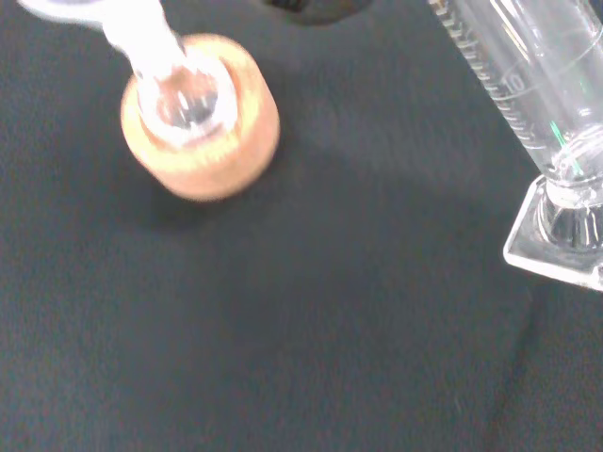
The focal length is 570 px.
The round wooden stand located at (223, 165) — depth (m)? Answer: 0.297
